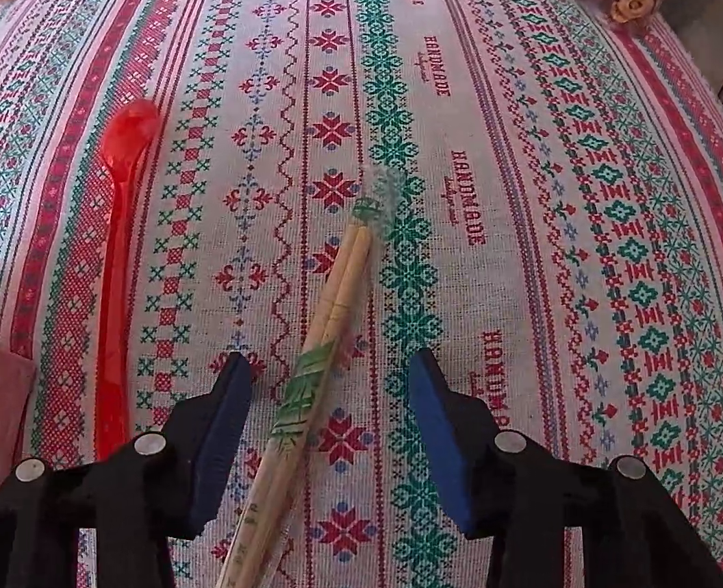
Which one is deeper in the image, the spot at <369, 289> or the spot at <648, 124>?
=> spot at <648, 124>
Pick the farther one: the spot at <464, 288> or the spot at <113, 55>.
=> spot at <113, 55>
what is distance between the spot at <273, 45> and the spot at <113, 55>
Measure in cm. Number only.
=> 9.3
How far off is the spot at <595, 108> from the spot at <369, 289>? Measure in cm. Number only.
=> 14.4
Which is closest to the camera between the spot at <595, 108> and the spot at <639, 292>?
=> spot at <639, 292>
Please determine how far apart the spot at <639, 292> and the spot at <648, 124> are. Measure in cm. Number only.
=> 9.7
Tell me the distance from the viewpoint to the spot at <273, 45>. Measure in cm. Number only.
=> 17.3
